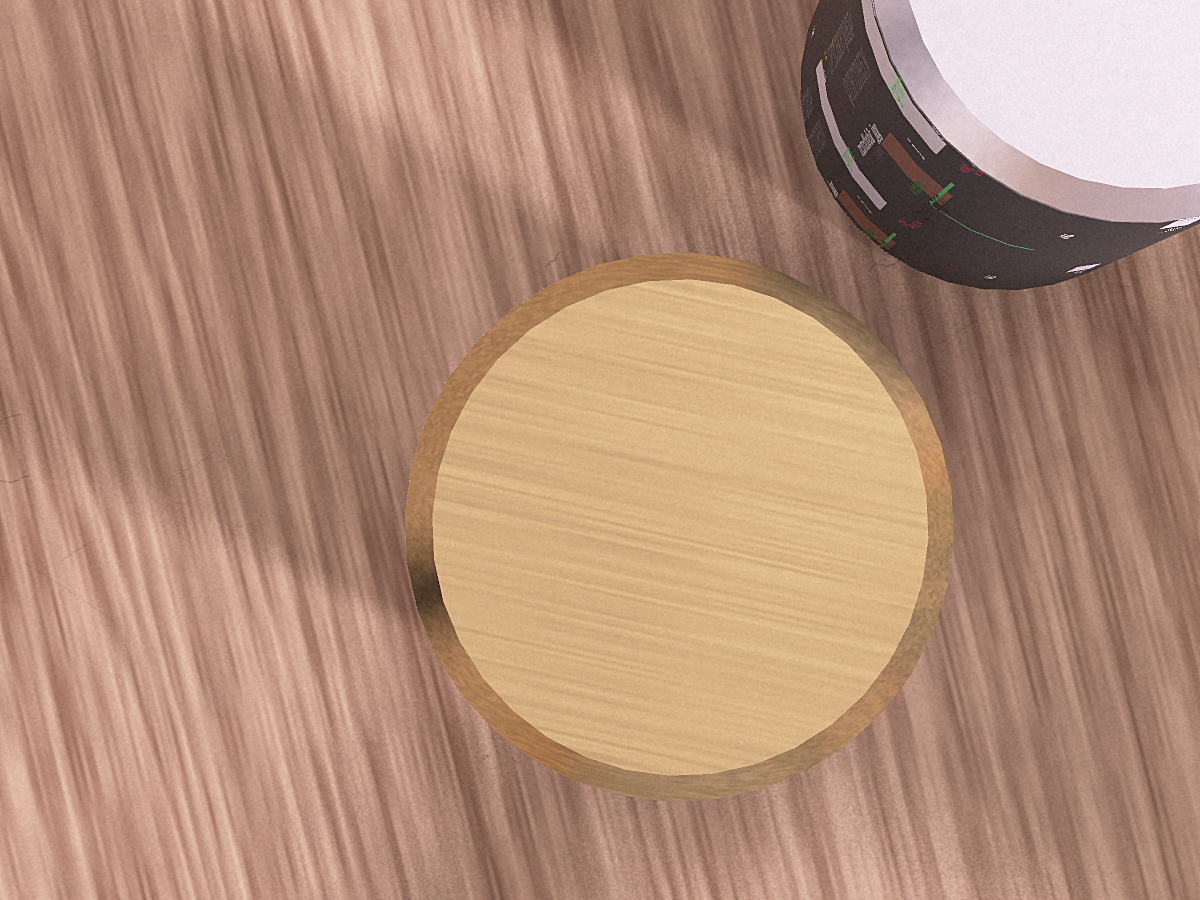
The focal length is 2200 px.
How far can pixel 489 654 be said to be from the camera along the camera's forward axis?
0.957ft

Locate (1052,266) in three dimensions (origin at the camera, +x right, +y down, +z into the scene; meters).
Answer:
(0.073, -0.030, 0.356)

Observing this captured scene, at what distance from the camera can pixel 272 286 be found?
1.322 ft

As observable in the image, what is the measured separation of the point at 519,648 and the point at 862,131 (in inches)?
4.10

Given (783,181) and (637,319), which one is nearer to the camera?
(637,319)

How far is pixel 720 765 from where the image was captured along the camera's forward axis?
29.1 cm

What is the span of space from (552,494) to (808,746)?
4.8 centimetres

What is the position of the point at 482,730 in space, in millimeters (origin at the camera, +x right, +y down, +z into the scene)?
(-21, 51, 401)

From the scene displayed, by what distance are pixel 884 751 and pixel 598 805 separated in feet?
0.17

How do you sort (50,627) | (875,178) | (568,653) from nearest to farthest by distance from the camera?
(568,653) → (875,178) → (50,627)

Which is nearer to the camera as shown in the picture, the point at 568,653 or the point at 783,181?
the point at 568,653

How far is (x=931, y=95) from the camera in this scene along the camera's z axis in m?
0.29

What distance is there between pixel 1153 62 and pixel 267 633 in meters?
0.19

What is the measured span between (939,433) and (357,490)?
0.351 ft

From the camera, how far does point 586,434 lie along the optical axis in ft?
0.96

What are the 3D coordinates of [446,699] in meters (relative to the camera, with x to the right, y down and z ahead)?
(-0.028, 0.046, 0.402)

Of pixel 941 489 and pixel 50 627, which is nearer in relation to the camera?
pixel 941 489

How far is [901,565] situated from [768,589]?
0.02 meters

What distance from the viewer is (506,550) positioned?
0.958 ft

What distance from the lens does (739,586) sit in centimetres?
29.2

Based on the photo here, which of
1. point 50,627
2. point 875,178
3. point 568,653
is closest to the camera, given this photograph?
point 568,653

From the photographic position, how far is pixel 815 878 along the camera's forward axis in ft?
1.31

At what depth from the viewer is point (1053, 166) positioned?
0.961 feet
